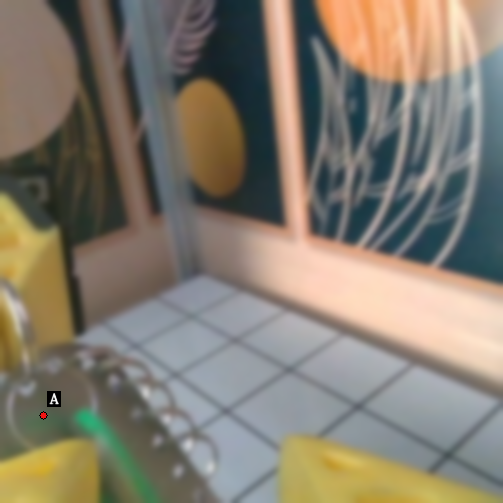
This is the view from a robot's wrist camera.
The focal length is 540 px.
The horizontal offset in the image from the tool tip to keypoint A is 3 centimeters to the left.
